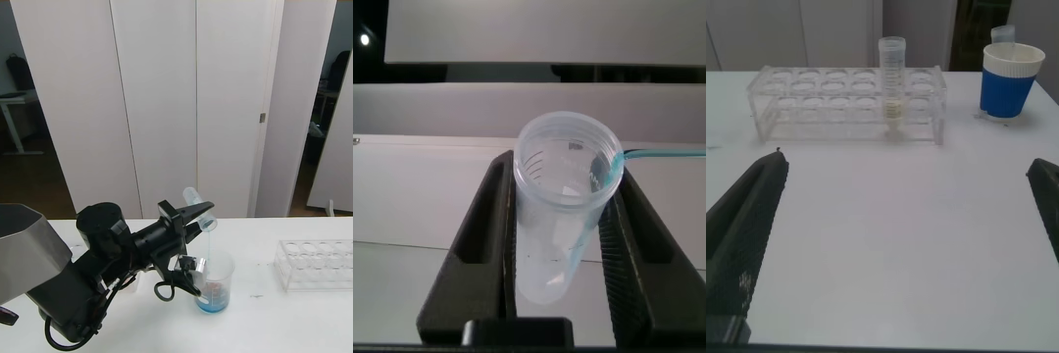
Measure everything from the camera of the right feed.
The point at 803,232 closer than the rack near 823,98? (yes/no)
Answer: Yes.
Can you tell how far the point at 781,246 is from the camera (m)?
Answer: 0.288 metres.
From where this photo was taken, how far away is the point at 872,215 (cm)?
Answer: 31.8 centimetres.
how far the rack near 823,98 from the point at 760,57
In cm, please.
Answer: 115.4 centimetres.
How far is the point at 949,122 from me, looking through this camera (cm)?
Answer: 46.1 centimetres.
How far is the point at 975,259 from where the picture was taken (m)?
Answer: 0.276 metres.
